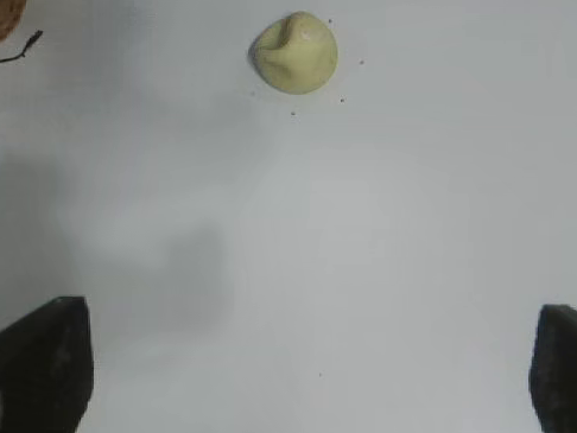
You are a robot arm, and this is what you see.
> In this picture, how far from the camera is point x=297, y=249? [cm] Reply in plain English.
Point x=297, y=249 lies at roughly 40.4 cm from the camera.
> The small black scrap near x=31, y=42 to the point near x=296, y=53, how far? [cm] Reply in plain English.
The real-world distance between the small black scrap near x=31, y=42 and the point near x=296, y=53 is approximately 20.0 cm.
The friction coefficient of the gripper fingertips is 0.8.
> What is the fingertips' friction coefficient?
0.8
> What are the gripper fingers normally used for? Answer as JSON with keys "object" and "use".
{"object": "gripper fingers", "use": "grasping and holding objects"}
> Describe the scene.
A rounded yellow-green lump with a raised ridge sits on a plain white surface, with a few tiny dark specks around it. Part of a brown object and a thin dark twig-like piece show in the top left corner. Two dark gripper fingers reach in at the lower left and right edges.
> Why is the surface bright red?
It isn't; it's white.
